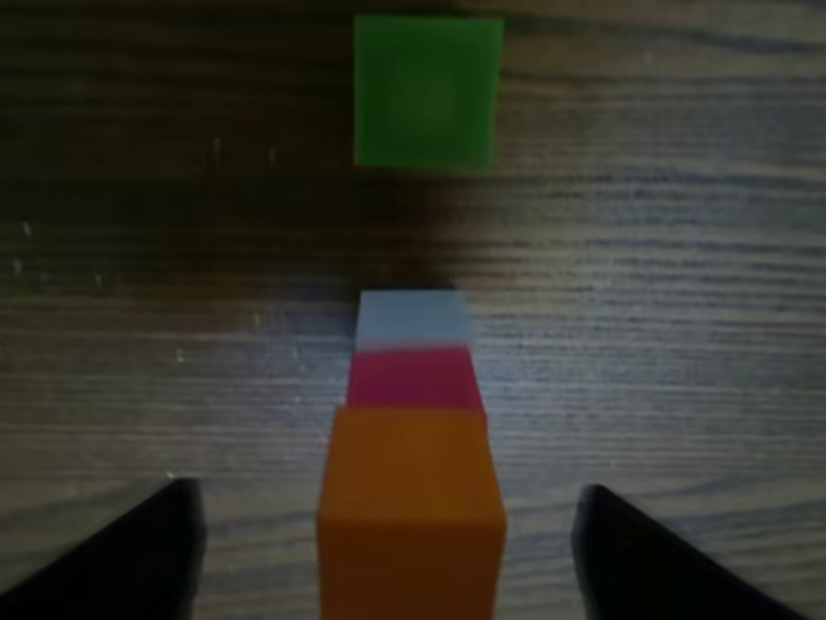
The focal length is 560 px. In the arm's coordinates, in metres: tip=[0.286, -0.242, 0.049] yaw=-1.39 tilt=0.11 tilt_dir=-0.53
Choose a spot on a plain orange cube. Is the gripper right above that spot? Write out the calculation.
Plain orange cube: at (412, 510)
Where the gripper would land: (383, 517)
Error right in the image ≈ 0.004 m
Error up in the image ≈ 0.018 m
Image right, in the arm's axes = (cos(yaw), sin(yaw)) = (cos(-1.39), sin(-1.39)) = (0.180, -0.984)
Image up, in the arm's axes = (-sin(yaw), cos(yaw)) = (0.984, 0.180)
Move = error right × image right + error up × image up = 0.004 × (0.180, -0.984) + 0.018 × (0.984, 0.180) = (0.018, -0.001) m
Goal = tip + move = (0.286, -0.242) + (0.018, -0.001) = (0.304, -0.243) m
Length of the move = √(0.018² + (-0.001)²) = 0.018 m
Lined up (within 0.02 m)? 0.018 < 0.02, so yes
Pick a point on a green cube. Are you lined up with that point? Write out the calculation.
Green cube: at (425, 57)
Where the gripper would land: (383, 517)
Error right in the image ≈ 0.009 m
Error up in the image ≈ 0.074 m
Image right, in the arm's axes = (cos(yaw), sin(yaw)) = (cos(-1.39), sin(-1.39)) = (0.180, -0.984)
Image up, in the arm's axes = (-sin(yaw), cos(yaw)) = (0.984, 0.180)
Move = error right × image right + error up × image up = 0.009 × (0.180, -0.984) + 0.074 × (0.984, 0.180) = (0.074, 0.004) m
Goal = tip + move = (0.286, -0.242) + (0.074, 0.004) = (0.360, -0.238) m
Length of the move = √(0.074² + 0.004²) = 0.074 m
Lined up (within 0.02 m)? 0.074 ≥ 0.02, so no
